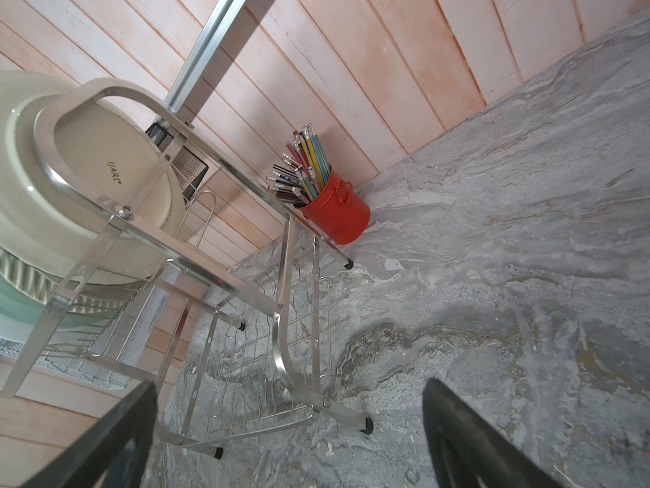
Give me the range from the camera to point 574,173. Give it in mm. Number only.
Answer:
332
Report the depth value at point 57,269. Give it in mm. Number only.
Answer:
177
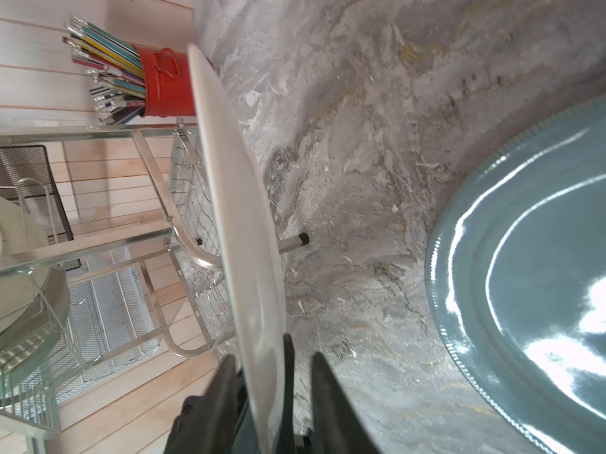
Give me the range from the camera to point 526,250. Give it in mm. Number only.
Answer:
184
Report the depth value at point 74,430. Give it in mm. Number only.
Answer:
591
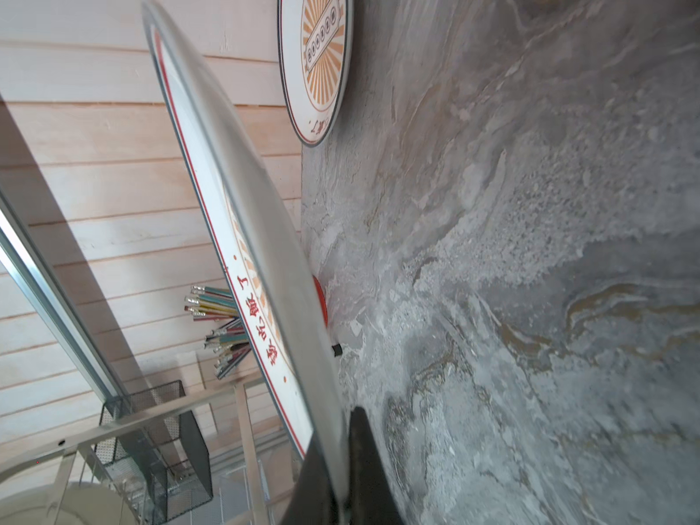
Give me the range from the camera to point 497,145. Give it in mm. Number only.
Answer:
154
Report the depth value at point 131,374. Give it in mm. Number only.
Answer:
585
